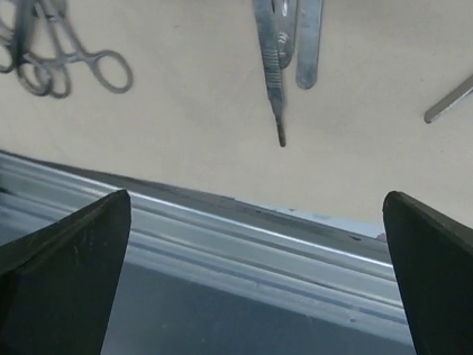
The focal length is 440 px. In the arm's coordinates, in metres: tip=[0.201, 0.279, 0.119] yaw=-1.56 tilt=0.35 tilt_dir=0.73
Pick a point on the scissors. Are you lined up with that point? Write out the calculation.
Scissors: pixel (55, 66)
Going straight down, the gripper lands at: (307, 63)
Offset right in the picture: about -0.159 m
Offset up in the picture: about -0.018 m
Picture right, in the arm's axes = (cos(yaw), sin(yaw)) = (cos(-1.56), sin(-1.56)) = (0.011, -1.000)
Picture up, in the arm's axes = (-sin(yaw), cos(yaw)) = (1.000, 0.011)
Move = offset right * picture right + offset up * picture up = -0.159 * (0.011, -1.000) + (-0.018) * (1.000, 0.011) = (-0.020, 0.159) m
Target = tip + move = (0.201, 0.279) + (-0.020, 0.159) = (0.181, 0.438) m
Distance to move = sqrt((-0.020)^2 + 0.159^2) = 0.160 m
Lined up (within 0.02 m)? 0.160 >= 0.02, so no
